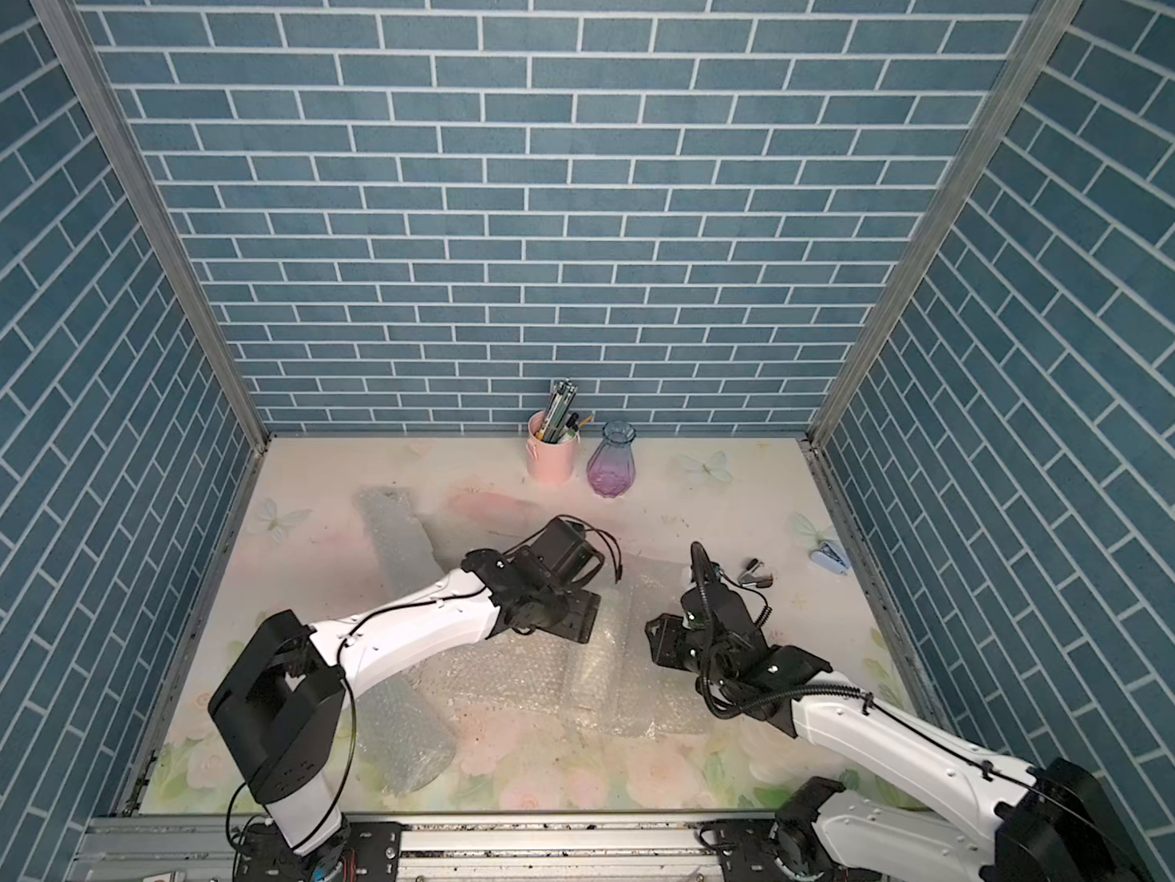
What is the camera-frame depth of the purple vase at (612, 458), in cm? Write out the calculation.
Physical size ≈ 15.5 cm
Edge pixels: (612, 419), (612, 498)
Size in pixels = 498 - 419 = 79 px
Focal length ≈ 590 px
Distance from the camera = focal length * physical size / size in pixels = 590 * 15.5 / 79 = 115.8 cm
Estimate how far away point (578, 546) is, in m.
0.67
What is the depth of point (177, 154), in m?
0.85
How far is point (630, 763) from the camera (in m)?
0.83
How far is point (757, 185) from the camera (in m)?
0.88
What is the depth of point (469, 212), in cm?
91.1
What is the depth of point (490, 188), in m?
0.88
